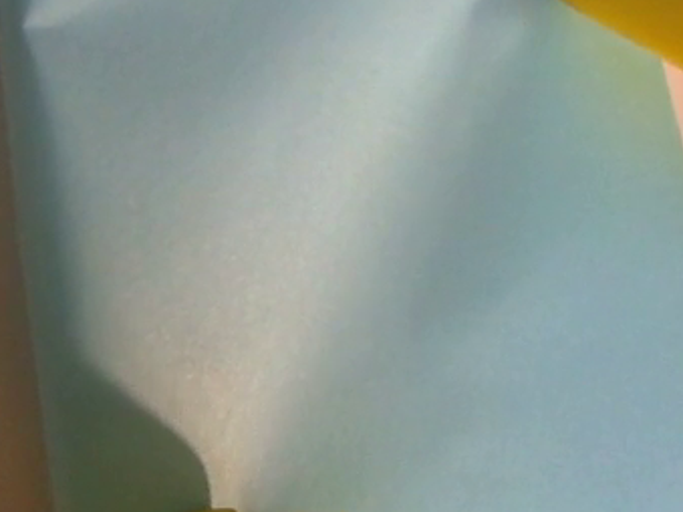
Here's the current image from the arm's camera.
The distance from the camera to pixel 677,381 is 14.2 cm.
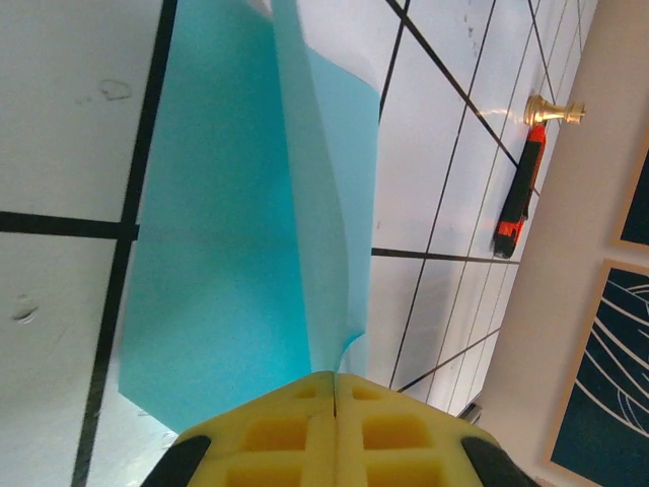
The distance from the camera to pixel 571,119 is 36.0 cm.
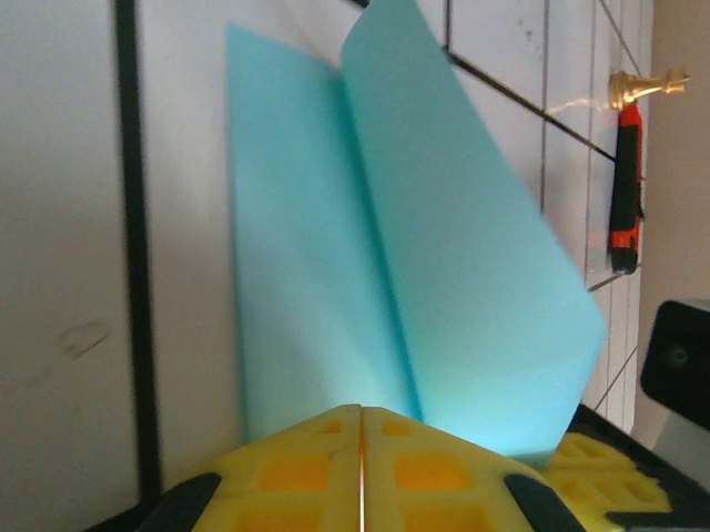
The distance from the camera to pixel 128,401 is 6.7 cm.
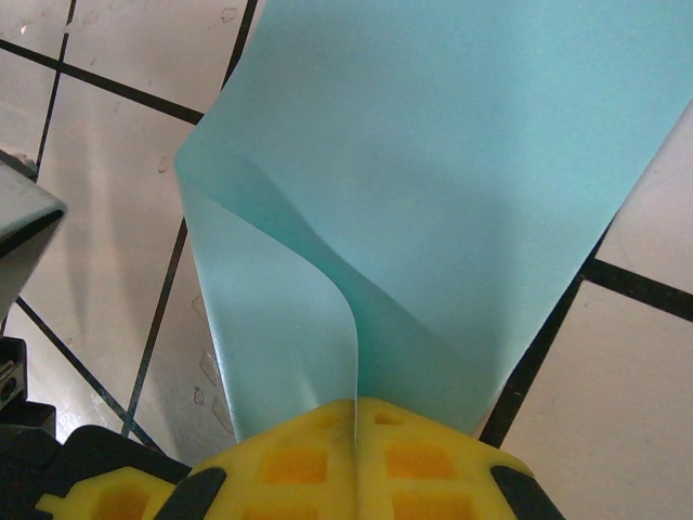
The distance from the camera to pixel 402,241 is 9.0 cm.
